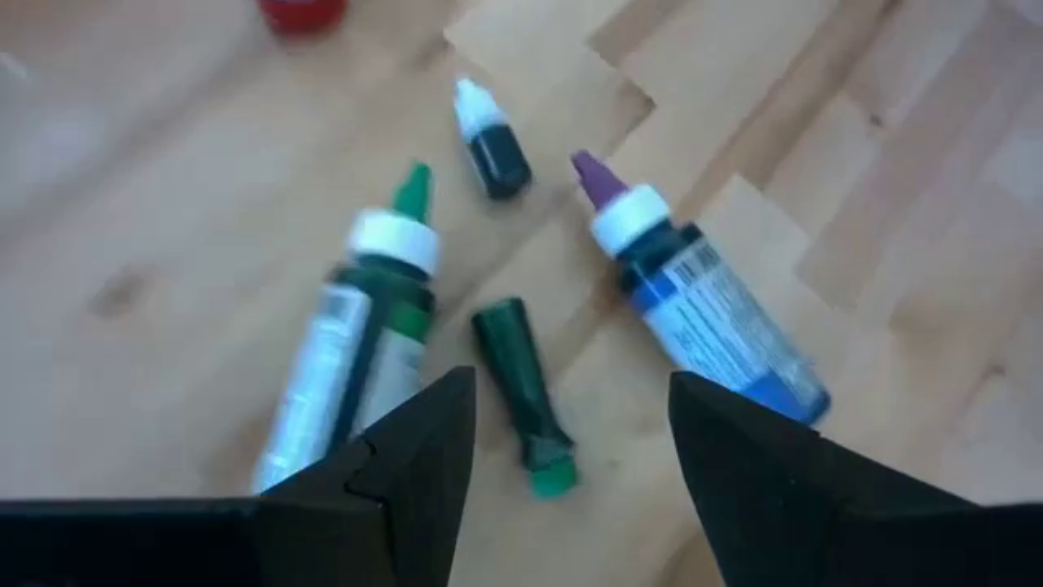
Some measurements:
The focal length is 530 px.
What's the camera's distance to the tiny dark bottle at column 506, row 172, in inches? It's about 7.4 in away.
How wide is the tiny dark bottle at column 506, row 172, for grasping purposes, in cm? I'd say 1.7 cm.
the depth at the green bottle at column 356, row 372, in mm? 146 mm.
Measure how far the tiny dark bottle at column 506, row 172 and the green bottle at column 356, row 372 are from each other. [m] 0.088 m
